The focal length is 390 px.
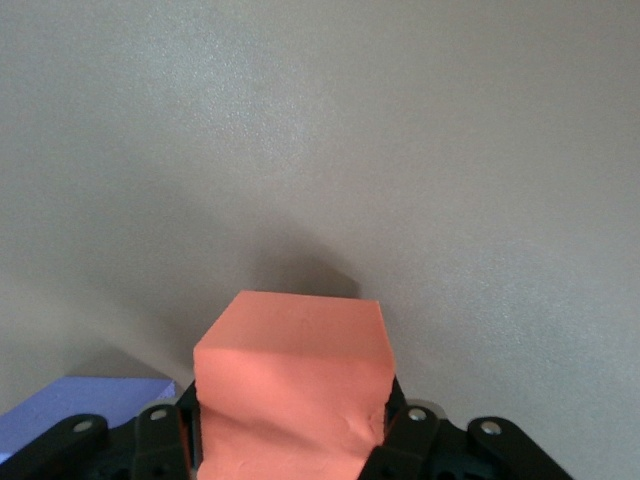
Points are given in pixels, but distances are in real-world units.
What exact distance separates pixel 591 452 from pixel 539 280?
9.5 cm

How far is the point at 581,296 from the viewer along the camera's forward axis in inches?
7.25

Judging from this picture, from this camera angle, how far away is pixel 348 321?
141 mm

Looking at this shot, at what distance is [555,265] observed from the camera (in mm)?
182

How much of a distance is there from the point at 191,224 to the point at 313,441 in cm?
11.3

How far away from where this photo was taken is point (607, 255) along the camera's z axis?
181 mm

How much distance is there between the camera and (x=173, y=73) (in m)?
0.17

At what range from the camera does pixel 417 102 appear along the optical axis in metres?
0.17

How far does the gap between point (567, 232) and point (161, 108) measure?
0.648 ft

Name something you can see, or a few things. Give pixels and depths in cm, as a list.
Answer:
- orange block (290, 384): 11.6 cm

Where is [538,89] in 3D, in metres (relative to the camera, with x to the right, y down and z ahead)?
(0.096, -0.069, 0.171)

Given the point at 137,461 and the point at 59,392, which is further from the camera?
the point at 59,392

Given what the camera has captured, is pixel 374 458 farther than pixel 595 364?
No

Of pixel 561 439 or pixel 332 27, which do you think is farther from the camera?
pixel 561 439

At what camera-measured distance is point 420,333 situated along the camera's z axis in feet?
0.62

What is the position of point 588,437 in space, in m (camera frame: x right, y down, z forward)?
(0.134, 0.098, 0.194)

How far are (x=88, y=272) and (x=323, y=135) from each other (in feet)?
0.44

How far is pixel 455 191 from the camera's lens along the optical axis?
179 millimetres
